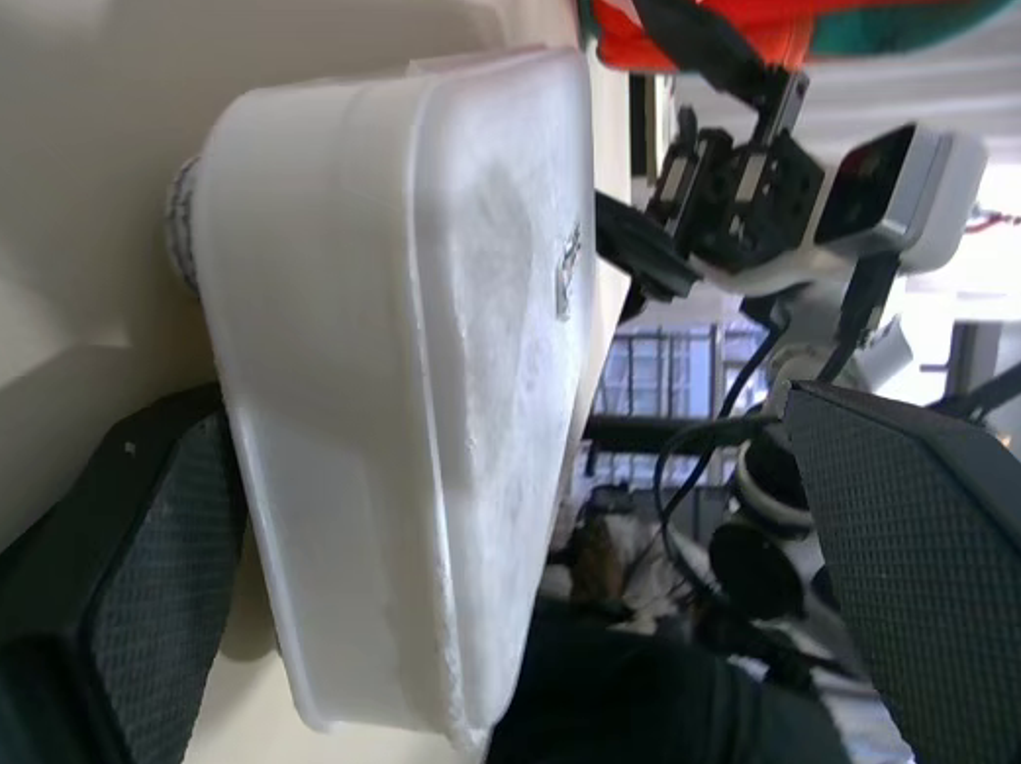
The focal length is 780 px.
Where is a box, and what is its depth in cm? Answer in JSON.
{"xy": [406, 365], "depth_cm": 6.9}
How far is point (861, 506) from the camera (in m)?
0.081
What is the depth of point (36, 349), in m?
0.073
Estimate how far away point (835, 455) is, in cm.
8.8
